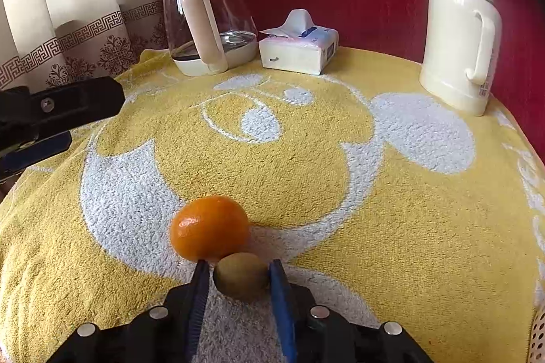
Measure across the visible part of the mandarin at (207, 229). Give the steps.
Actual size ≈ 4.4 cm
Edges: (172, 245), (245, 212)
Size in pixels = √((245 − 172)² + (245 − 212)²) = 80 px
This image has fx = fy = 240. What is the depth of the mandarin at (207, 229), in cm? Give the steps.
Depth = focal length × actual size ÷ size in pixels = 240 × 4.4 ÷ 80 = 13.2 cm
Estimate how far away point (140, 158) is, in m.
0.23
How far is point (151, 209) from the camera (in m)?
0.18
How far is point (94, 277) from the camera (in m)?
0.15
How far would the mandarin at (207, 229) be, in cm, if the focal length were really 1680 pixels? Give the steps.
Depth = focal length × actual size ÷ size in pixels = 1680 × 4.4 ÷ 80 = 92.4 cm
